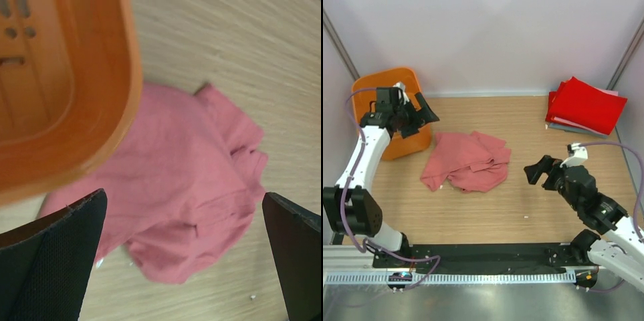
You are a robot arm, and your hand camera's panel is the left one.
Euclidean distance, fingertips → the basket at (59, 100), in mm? The separation between the fingertips and the basket at (59, 100) measures 202mm.
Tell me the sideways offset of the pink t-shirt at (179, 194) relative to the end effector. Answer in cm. The left-right offset of the pink t-shirt at (179, 194) with respect to the end effector is 1.2cm to the left.
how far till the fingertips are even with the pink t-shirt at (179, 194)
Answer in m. Looking down the gripper's axis, the fingertips are behind the pink t-shirt at (179, 194) by 0.101m.
